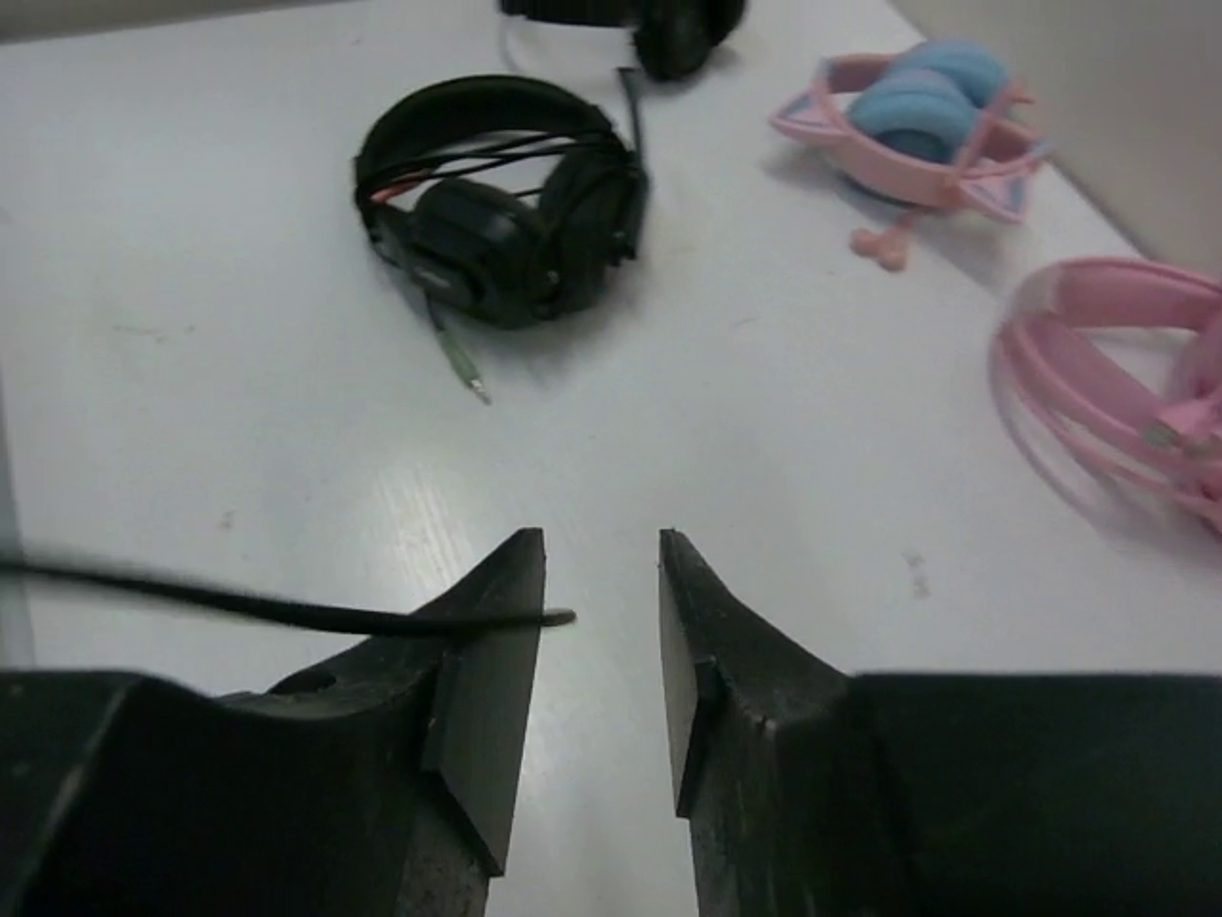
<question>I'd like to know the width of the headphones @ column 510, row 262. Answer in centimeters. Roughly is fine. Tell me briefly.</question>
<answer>The real-world width of the headphones @ column 510, row 262 is close to 16 cm.</answer>
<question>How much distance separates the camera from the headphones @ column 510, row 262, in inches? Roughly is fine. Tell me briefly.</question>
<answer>Along the camera's viewing axis, the headphones @ column 510, row 262 is 14 in out.</answer>
